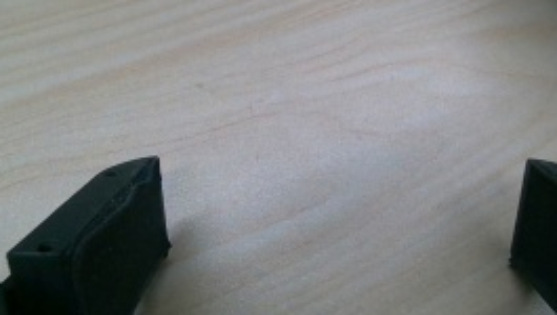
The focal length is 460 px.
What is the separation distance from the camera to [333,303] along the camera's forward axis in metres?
0.099

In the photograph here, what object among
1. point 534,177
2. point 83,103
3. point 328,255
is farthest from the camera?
point 83,103

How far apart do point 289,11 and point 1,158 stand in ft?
0.292

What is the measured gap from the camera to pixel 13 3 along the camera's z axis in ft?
0.478

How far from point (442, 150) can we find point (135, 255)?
7.8 cm

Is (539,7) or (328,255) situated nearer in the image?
(328,255)

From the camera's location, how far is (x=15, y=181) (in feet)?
0.381

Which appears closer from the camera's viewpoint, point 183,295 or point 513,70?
point 183,295

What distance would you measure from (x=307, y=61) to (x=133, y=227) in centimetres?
7.3

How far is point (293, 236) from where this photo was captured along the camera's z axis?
0.349 feet

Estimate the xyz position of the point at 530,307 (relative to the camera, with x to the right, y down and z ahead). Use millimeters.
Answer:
(55, 33, 96)

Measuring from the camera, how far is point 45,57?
0.135 meters

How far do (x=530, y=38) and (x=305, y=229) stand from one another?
9.0 centimetres

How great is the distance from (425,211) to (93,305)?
0.075 m

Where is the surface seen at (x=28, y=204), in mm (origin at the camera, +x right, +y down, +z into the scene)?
(-60, 11, 113)

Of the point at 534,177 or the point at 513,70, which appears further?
the point at 513,70

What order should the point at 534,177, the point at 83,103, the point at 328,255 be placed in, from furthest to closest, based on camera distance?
the point at 83,103 → the point at 328,255 → the point at 534,177

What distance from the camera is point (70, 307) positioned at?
0.064 metres

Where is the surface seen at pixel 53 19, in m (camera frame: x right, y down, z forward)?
(-0.068, -0.042, 0.142)

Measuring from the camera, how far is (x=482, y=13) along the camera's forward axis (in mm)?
137

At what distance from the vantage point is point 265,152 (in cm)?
11.7

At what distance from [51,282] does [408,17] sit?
0.119 meters

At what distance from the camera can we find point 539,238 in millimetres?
82
